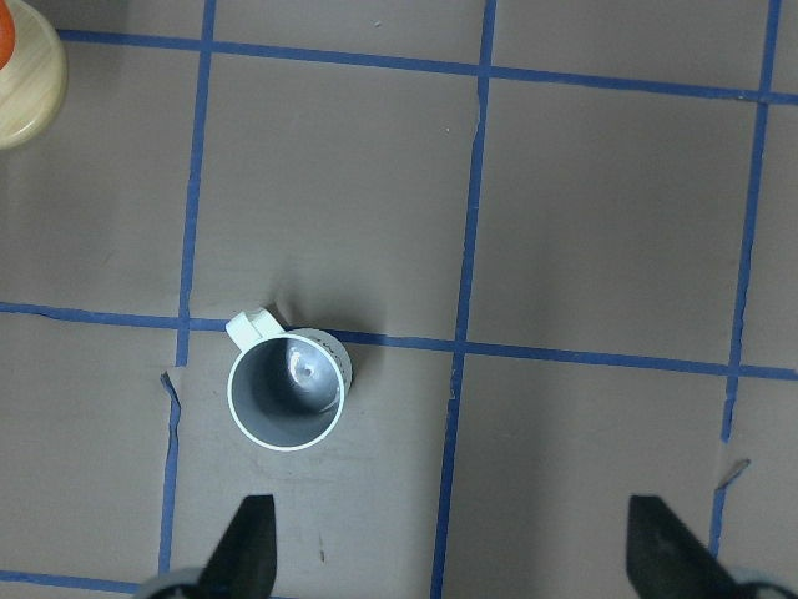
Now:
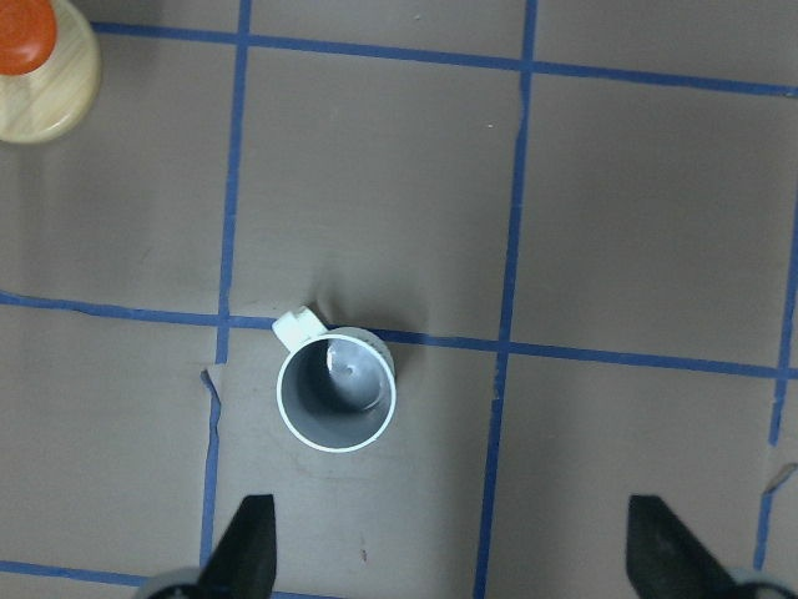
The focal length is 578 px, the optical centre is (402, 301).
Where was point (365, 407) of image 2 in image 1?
[324, 408]
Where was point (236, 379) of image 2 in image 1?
[196, 382]
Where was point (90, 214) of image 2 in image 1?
[53, 218]
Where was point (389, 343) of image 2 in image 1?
[347, 344]
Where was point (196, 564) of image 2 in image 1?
[156, 567]
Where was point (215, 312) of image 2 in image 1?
[175, 315]
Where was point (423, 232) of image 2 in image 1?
[380, 235]
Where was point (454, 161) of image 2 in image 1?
[411, 165]
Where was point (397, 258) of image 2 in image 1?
[355, 261]
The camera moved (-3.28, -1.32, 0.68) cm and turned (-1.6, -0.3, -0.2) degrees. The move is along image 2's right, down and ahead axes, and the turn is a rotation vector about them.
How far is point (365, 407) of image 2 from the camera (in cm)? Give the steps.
Same point in image 1: (324, 408)
Lens distortion: small
Without the rotation = (324, 408) rotated by (1.6, 0.3, 0.2) degrees = (327, 391)
Disparity in x = 327 − 365 = -38 px
Pixels from centre = 327 − 402 = -75 px
Depth = (focal length × move right − pixels from centre × move ahead) / disparity = (578 × (-3.28) − (-75) × 0.68) / (-38) = (-1895.84 − (-51)) / (-38) = -1844.84 / (-38) = 48.5 cm
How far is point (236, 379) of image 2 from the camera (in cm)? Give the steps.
Same point in image 1: (196, 382)
Lens distortion: small
Without the rotation = (196, 382) rotated by (1.6, 0.3, 0.2) degrees = (200, 365)
Disparity in x = 200 − 236 = -36 px
Pixels from centre = 200 − 402 = -202 px
Depth = (focal length × move right − pixels from centre × move ahead) / disparity = (578 × (-3.28) − (-202) × 0.68) / (-36) = (-1895.84 − (-137.36)) / (-36) = -1758.48 / (-36) = 48.8 cm
